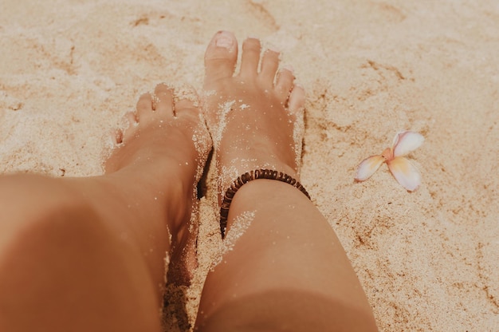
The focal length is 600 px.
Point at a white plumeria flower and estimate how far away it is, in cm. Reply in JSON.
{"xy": [395, 161], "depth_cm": 52.9}
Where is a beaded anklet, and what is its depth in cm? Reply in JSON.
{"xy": [249, 179], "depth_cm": 52.1}
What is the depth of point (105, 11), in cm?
63.6
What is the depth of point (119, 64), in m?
0.62
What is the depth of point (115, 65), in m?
0.62
